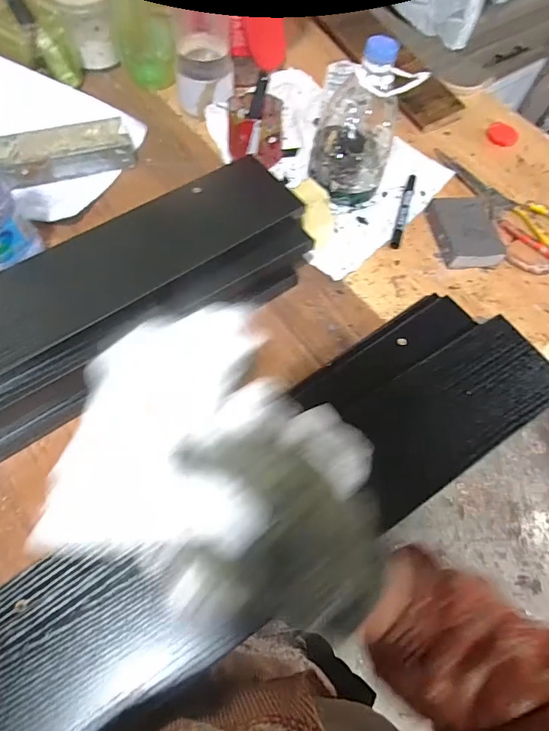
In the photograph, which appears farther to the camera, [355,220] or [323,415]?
[355,220]

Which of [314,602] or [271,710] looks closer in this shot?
[314,602]

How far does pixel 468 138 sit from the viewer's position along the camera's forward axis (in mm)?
648

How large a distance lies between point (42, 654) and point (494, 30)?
1.596 m

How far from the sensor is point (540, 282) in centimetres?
53.7

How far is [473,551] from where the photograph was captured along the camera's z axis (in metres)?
1.167

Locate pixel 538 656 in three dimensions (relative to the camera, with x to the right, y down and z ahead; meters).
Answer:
(0.151, 0.167, 0.245)

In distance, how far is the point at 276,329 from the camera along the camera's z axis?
47.4 centimetres

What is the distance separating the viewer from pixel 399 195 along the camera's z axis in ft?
1.911

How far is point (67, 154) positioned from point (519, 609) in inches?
55.17

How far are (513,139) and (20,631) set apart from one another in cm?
82.3

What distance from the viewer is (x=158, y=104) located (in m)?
0.626

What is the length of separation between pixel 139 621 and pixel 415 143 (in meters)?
0.686

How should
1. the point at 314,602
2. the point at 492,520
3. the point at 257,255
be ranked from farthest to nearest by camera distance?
the point at 492,520, the point at 257,255, the point at 314,602

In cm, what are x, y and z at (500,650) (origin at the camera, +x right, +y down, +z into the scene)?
(12.8, 16.1, 24.2)

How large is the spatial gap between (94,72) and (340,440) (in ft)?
2.148

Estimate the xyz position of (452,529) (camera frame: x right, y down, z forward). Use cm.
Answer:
(49.3, 45.4, 118.5)

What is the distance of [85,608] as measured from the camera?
0.973 ft

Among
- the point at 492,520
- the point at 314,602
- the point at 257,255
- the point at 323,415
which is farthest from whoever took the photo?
the point at 492,520

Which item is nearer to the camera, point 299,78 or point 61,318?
point 61,318

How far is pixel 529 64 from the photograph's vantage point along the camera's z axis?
1422 mm

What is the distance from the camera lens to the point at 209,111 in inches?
23.70

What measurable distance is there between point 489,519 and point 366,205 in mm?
1037
